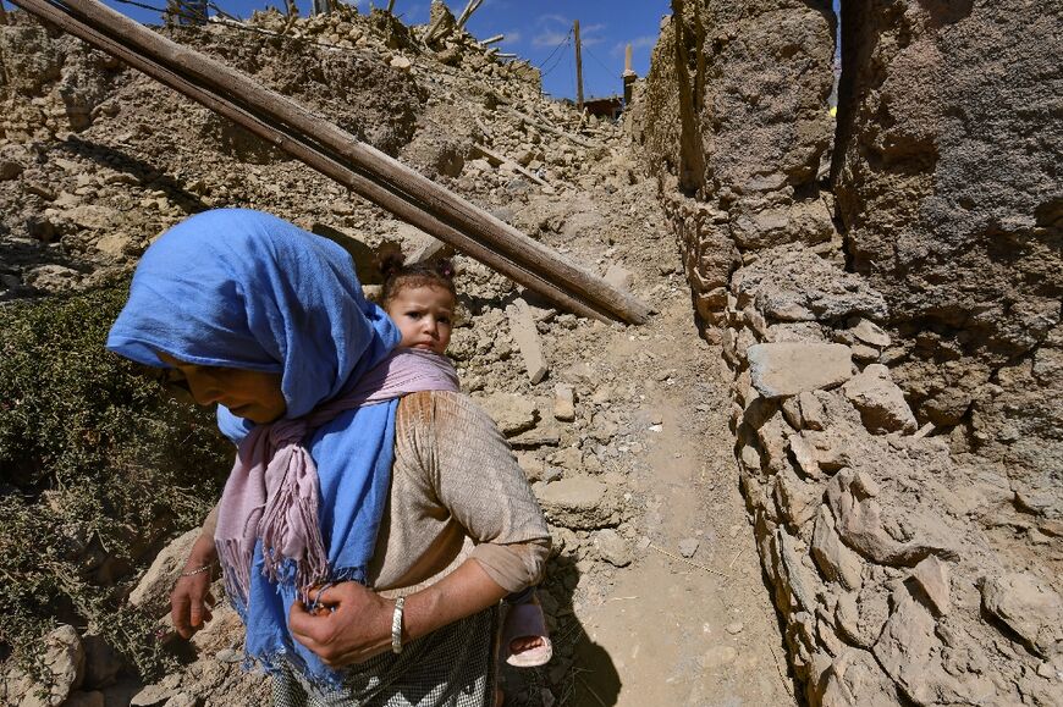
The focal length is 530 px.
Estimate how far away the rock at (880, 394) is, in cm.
215.2
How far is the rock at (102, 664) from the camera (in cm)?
224.2
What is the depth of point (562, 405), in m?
3.433
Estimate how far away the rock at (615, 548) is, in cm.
267.2
